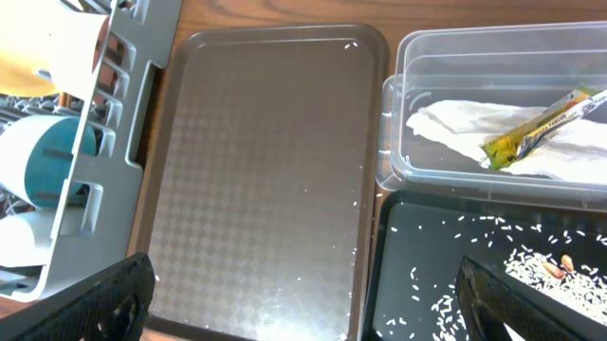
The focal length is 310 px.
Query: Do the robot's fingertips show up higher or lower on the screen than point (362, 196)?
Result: Lower
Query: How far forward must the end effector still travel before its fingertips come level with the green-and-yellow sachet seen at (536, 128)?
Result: Around 20.5 cm
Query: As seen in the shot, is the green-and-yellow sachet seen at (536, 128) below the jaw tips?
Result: No
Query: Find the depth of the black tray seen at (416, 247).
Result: Around 33.2 cm
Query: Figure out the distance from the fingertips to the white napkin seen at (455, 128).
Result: Around 29.1 cm
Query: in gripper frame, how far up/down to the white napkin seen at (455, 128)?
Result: Down by 2.4 cm
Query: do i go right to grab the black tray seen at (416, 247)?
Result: Yes
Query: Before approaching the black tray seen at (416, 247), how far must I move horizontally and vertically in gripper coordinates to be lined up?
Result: Right by 12.4 cm, down by 14.4 cm
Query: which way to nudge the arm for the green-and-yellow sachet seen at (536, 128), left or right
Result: Right
